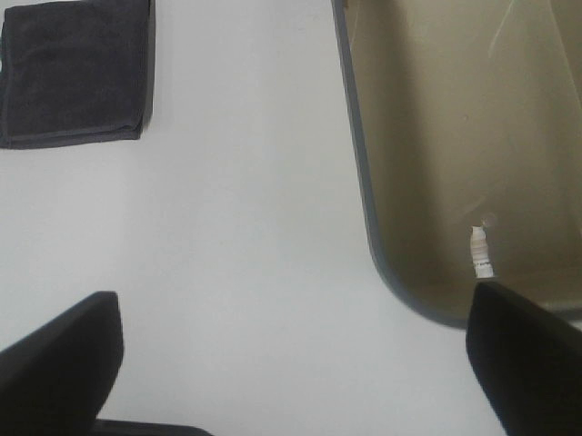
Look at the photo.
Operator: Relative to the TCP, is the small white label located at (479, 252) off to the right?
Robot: Yes
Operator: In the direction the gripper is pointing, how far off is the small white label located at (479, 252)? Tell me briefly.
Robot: 28 centimetres.
